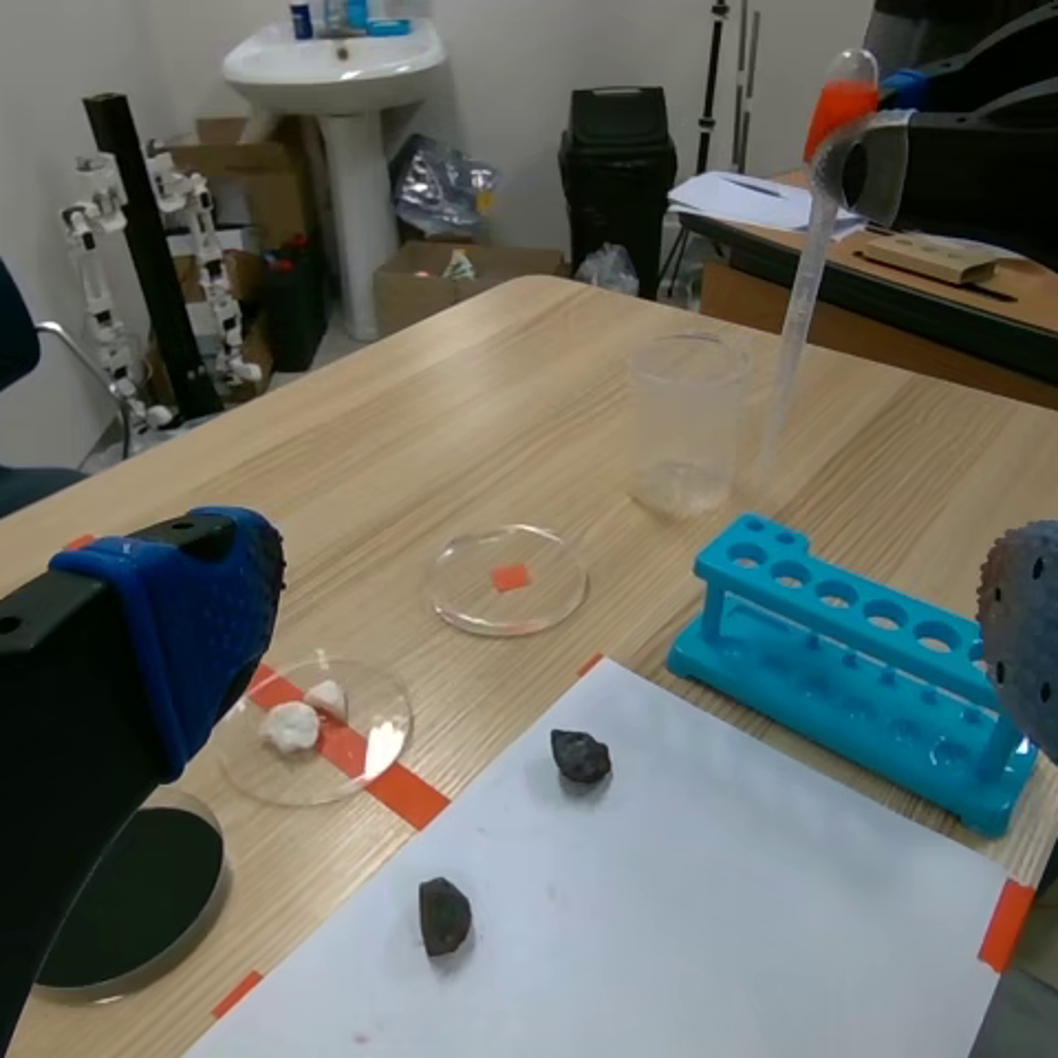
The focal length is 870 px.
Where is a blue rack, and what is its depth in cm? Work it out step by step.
Pixel: (869, 695)
Edges: (707, 587), (1035, 758)
Apparent span = √((1035 - 707)² + (758 - 587)²) = 370 px
Actual span ≈ 16.0 cm
Depth = focal length × actual span / apparent span = 870 × 16.0 / 370 = 37.6 cm
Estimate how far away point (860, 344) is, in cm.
92.5
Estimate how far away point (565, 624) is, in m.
0.471
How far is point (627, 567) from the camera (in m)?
0.510
